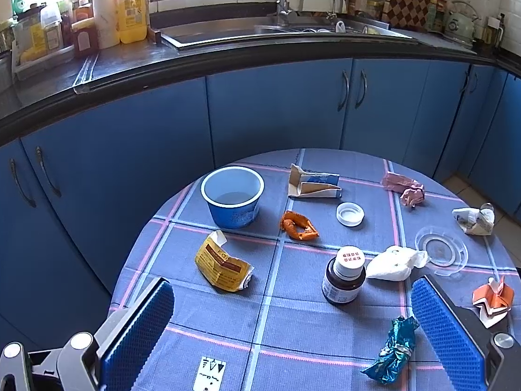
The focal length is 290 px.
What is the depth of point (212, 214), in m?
0.393
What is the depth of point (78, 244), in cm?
50.8
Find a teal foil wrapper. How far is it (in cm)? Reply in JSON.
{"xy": [392, 352], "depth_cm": 25.4}
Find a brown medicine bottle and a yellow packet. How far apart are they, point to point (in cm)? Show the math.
Brown medicine bottle: at (343, 281), depth ≈ 29.1 cm
Yellow packet: at (223, 266), depth ≈ 31.8 cm
Offset across the image ≈ 13.2 cm
Depth offset = 31.8 - 29.1 = 2.7 cm
Straight-line distance = √(offset across the image² + depth offset²) = √(13.2² + 2.7²) = 13.5 cm
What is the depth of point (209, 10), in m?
0.818
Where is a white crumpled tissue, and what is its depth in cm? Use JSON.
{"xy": [396, 263], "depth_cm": 33.9}
